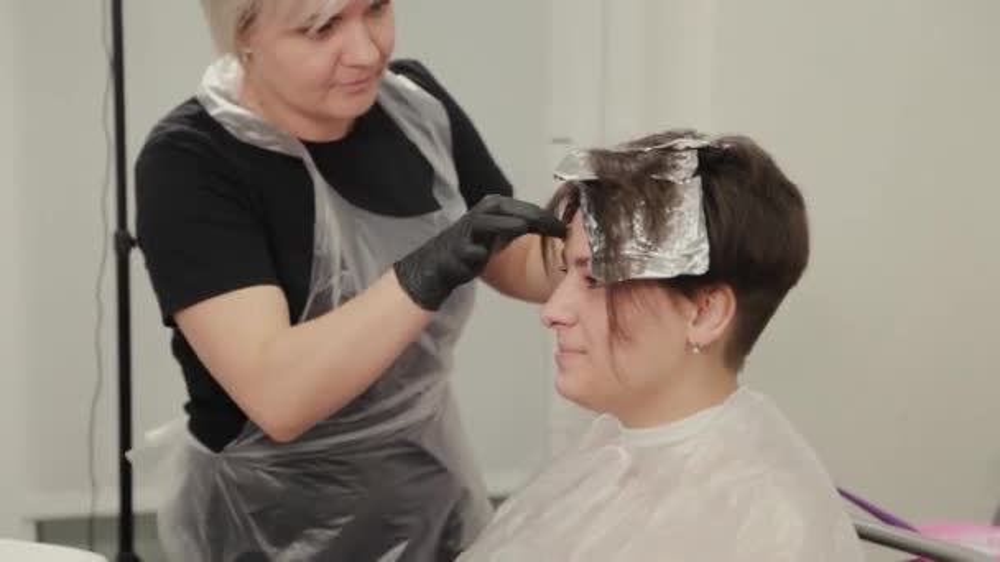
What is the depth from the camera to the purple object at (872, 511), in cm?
225.7
